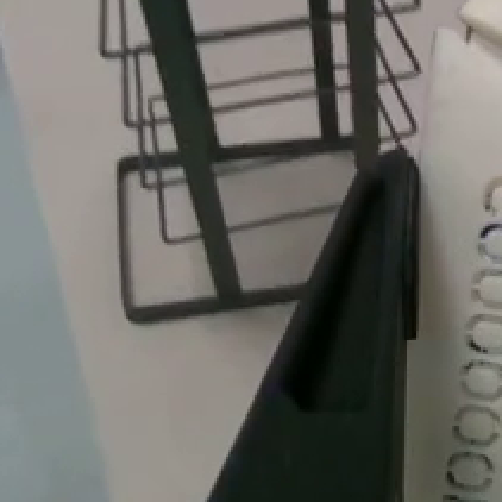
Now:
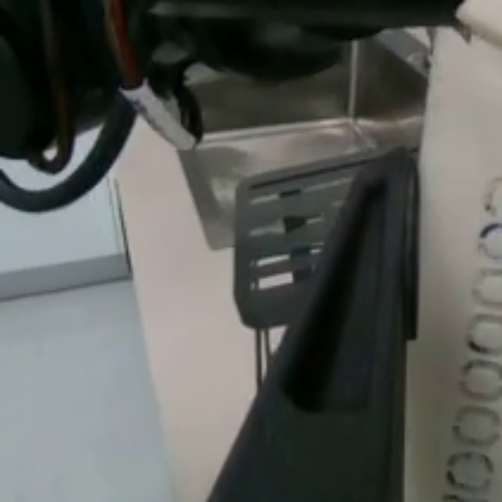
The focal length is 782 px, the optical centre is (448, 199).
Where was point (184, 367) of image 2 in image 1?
[37, 84]
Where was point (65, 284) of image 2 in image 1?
out of view
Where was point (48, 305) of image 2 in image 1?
out of view
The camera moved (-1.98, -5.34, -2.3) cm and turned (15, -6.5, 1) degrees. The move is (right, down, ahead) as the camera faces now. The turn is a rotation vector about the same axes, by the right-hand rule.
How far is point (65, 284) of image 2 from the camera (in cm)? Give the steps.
In image 1: out of view, so can't triangulate
Estimated depth: about 176.5 cm
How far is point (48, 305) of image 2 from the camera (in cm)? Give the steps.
In image 1: out of view, so can't triangulate
Estimated depth: about 178.2 cm
